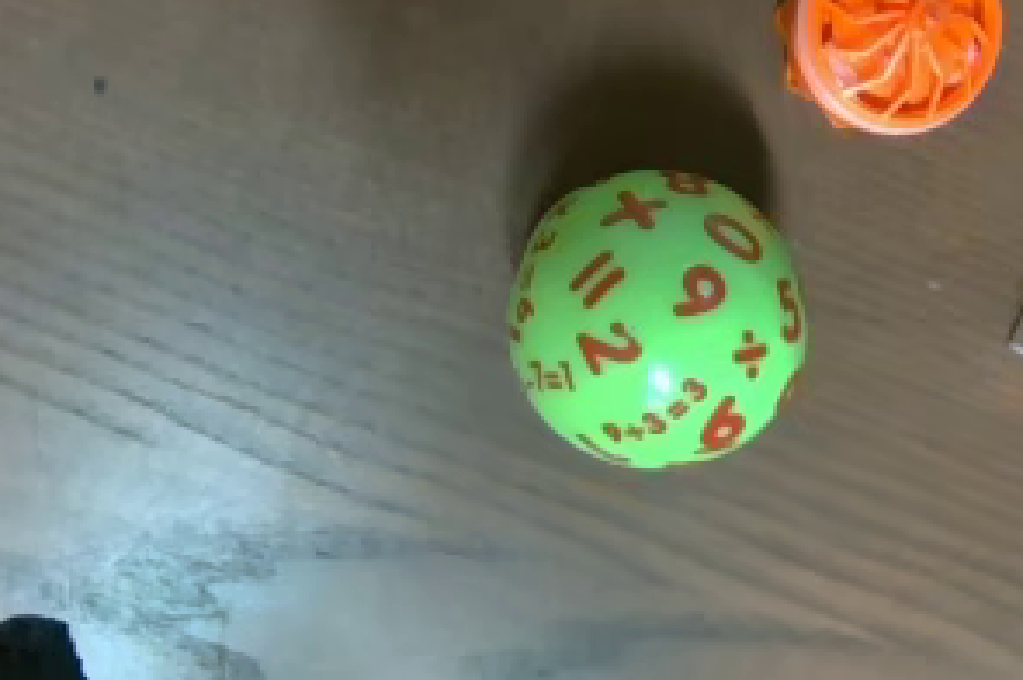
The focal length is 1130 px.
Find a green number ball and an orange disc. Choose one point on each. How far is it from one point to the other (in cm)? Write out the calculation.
Green number ball: at (657, 331), depth ≈ 22.1 cm
Orange disc: at (889, 15), depth ≈ 26.2 cm
Gap in the image plane ≈ 9.1 cm
Depth gap = 26.2 − 22.1 = 4.1 cm
Straight-line distance = √(gap in the image plane² + depth gap²) = √(9.1² + 4.1²) = 10.0 cm
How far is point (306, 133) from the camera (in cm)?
26.7
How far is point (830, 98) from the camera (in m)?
0.267
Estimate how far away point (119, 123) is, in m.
0.259
